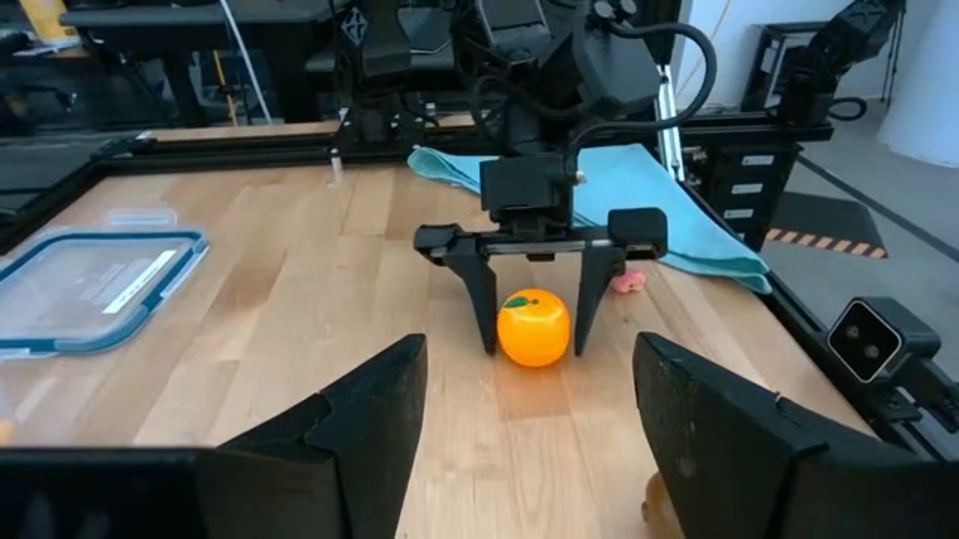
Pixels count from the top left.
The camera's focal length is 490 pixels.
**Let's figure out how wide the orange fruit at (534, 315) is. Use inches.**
1.9 in

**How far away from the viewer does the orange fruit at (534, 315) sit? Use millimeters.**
330 mm

